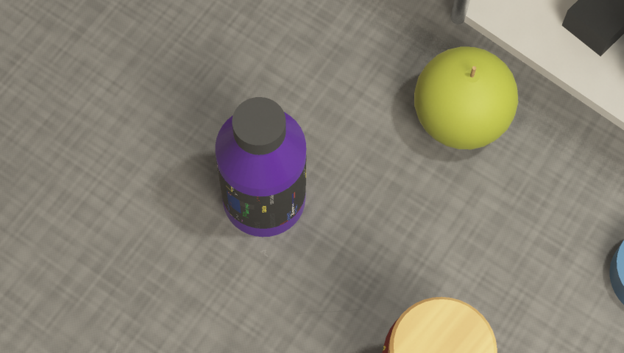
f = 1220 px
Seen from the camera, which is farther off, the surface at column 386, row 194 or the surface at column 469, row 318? I'd go with the surface at column 386, row 194.
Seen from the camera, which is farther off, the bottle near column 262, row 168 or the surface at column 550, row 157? I'd go with the surface at column 550, row 157.
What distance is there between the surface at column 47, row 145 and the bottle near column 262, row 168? Around 18.0 cm.
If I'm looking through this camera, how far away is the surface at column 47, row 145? That's 80.0 cm.
